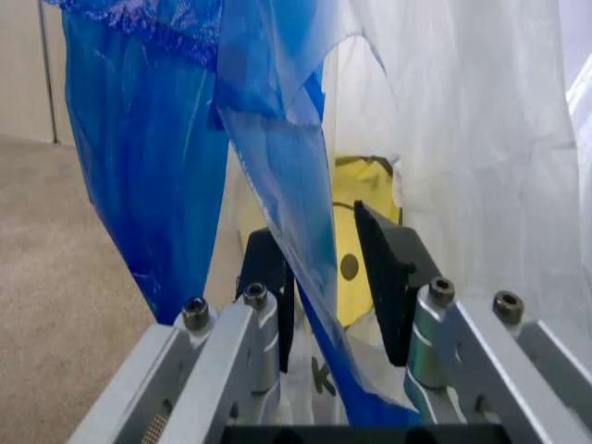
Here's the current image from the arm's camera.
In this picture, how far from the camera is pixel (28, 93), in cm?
179.2
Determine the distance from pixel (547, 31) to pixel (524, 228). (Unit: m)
0.148
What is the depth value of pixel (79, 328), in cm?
71.2
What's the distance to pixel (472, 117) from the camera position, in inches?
13.9
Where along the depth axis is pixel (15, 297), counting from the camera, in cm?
76.9
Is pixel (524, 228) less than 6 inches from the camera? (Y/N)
N
